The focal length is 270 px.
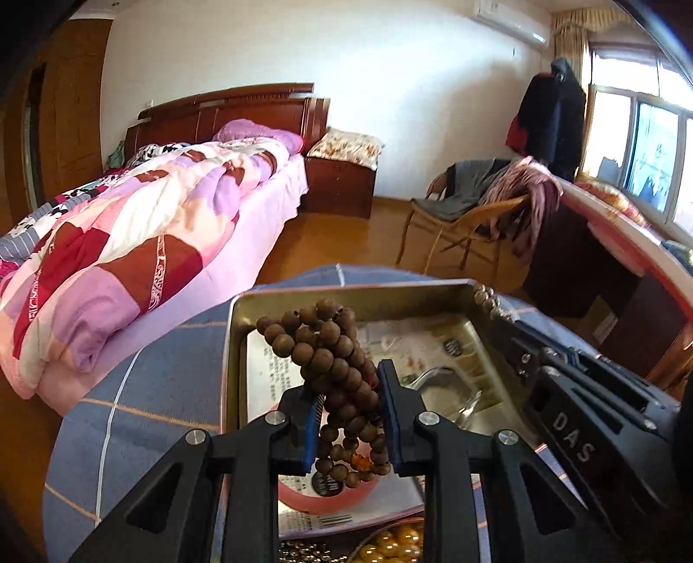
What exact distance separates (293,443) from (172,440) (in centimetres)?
12.2

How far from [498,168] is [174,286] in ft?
4.697

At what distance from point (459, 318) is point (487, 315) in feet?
0.110

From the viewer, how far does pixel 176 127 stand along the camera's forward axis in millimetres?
1603

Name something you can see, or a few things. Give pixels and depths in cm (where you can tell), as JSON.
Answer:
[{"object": "pink bangle", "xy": [328, 504]}, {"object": "open metal tin", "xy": [234, 346]}, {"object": "metal watch", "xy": [441, 389], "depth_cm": 17.8}]

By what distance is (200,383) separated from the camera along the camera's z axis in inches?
6.36

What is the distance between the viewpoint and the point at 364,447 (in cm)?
10.6

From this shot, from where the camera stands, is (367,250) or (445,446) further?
(367,250)

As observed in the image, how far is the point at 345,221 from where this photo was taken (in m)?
1.946

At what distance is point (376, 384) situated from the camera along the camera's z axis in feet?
0.335

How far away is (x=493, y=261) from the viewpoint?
113.7 cm

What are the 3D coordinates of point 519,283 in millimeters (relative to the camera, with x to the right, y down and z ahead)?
(1121, -104, 1505)

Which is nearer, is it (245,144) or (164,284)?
(164,284)

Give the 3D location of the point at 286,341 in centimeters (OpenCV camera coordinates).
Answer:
(-2.1, 1.4, 8.8)

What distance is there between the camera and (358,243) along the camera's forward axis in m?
1.695

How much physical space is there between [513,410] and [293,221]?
6.242ft

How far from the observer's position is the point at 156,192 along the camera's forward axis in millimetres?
549
